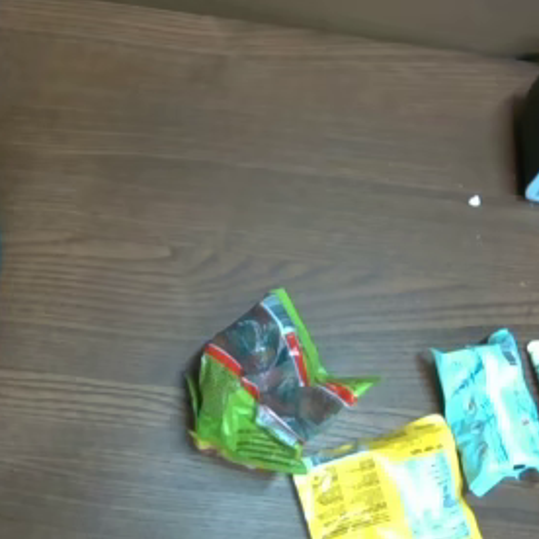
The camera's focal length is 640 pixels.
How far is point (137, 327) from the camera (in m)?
0.531
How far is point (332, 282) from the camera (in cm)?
55.8
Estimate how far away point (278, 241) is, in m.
0.564
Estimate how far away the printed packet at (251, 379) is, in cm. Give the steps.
Physical size: about 10.4 cm
Opposite edges: (212, 340), (310, 438)
Size in the image = sqrt((310 - 212)^2 + (438 - 340)^2) = 139 px
Distance from the camera = focal length * physical size / size in the image = 640 * 10.4 / 139 = 47.9 cm
